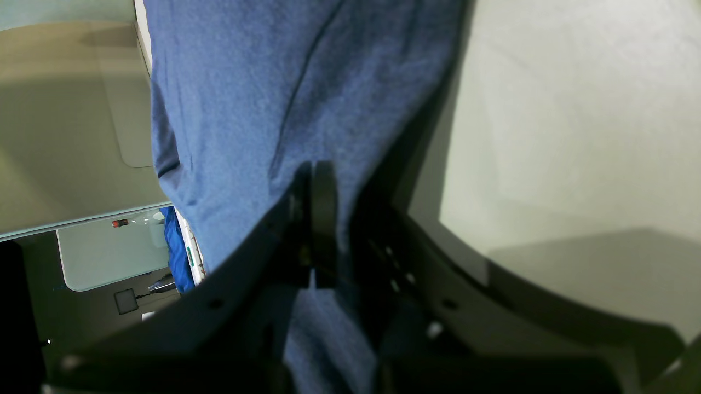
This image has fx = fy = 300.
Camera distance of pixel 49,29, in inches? Close to 27.1 inches.
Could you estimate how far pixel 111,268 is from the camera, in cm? It's roughly 124.4 centimetres from the lens.
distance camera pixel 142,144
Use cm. Approximately 72.3 centimetres.
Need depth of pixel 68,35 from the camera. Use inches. Around 27.9 inches.
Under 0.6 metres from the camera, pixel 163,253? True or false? False.
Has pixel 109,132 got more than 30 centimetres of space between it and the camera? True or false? True.
